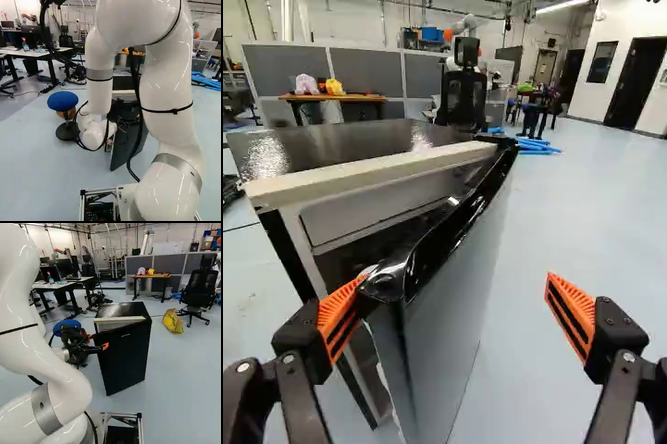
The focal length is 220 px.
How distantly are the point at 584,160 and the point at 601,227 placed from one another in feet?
6.623

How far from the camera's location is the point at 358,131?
0.489 m

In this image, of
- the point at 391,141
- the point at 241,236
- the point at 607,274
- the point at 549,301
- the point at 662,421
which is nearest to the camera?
the point at 662,421

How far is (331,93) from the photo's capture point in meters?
2.486

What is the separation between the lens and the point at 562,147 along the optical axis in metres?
3.881

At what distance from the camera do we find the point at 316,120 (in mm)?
2882

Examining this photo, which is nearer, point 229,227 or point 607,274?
point 607,274

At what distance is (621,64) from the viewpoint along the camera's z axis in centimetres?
520.7

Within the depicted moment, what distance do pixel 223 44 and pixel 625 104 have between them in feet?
31.323

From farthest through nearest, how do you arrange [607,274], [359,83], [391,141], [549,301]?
[359,83], [607,274], [391,141], [549,301]

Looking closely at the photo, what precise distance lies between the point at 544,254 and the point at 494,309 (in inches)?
22.84

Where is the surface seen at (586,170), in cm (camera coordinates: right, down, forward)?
(187.8, -68.1, 284.5)

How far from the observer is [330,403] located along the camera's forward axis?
0.697 m

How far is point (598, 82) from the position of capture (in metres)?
5.820

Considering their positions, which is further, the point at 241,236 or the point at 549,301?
the point at 241,236

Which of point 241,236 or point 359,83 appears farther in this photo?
point 359,83

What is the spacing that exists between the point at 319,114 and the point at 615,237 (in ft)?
11.193

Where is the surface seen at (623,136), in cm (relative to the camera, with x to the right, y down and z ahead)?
(421.7, -201.6, 498.4)

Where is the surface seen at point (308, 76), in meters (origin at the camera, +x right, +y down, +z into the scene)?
(-1.404, -1.503, 2.388)

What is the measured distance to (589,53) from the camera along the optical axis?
591.5 centimetres

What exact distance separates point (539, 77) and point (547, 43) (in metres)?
0.897

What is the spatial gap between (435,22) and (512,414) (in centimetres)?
849.5

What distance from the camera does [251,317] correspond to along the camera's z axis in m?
0.962
